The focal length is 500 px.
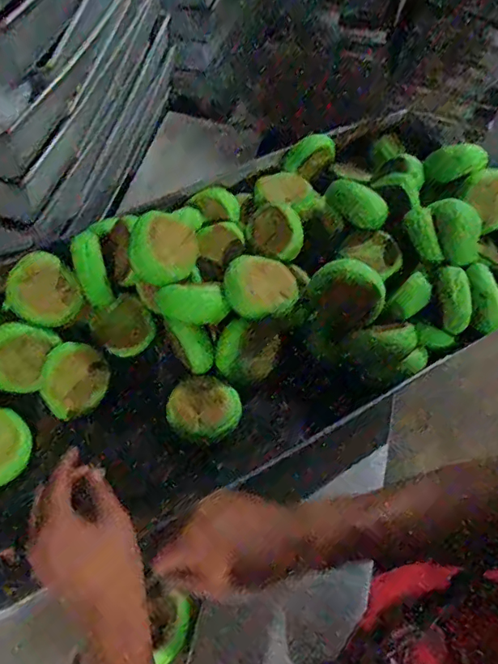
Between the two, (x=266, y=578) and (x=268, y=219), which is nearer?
(x=266, y=578)

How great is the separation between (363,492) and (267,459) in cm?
11.4

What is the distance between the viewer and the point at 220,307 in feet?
1.880

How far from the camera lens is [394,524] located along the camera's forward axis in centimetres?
51.9

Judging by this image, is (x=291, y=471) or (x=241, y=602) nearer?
(x=241, y=602)

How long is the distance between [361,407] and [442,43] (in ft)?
1.304

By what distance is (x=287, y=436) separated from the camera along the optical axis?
0.584 metres

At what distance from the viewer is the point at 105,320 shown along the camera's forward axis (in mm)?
593

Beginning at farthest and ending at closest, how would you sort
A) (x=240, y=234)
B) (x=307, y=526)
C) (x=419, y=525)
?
(x=240, y=234) > (x=307, y=526) > (x=419, y=525)

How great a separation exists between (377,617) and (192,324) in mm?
356

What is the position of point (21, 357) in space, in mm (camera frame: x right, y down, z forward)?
(-264, 29, 576)

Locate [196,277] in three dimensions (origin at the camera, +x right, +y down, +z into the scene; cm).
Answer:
(-6.6, -6.9, 62.5)

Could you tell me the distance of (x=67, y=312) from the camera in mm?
583

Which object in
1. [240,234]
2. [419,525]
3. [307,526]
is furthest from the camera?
[240,234]

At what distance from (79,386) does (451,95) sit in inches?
21.31

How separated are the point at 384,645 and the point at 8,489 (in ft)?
1.361

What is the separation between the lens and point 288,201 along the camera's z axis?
0.657 metres

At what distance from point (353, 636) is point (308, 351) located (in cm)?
29.4

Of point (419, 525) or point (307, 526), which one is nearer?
point (419, 525)

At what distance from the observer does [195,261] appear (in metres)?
0.625

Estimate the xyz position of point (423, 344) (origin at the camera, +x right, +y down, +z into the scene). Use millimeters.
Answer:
(203, 14, 579)

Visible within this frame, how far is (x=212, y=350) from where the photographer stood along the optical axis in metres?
0.583

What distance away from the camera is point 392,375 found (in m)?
0.575
